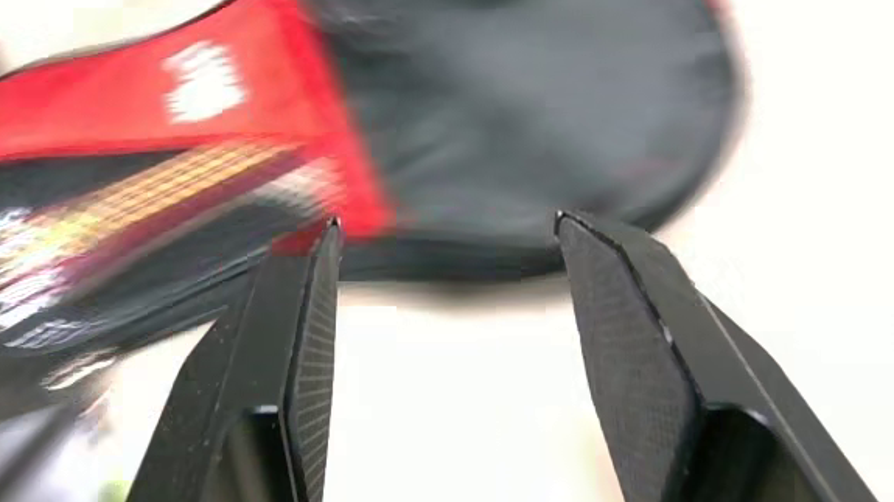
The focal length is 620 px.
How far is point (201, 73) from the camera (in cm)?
22.4
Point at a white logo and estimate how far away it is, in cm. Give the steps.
Location: (207, 89)
Endpoints: (169, 94), (234, 69)
Apparent size = √((234 − 169)² + (94 − 69)²) = 70 px
Real size ≈ 2.5 cm
Depth = focal length × real size / apparent size = 620 × 2.5 / 70 = 22.1 cm
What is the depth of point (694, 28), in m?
0.23
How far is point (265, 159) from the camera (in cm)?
20.8
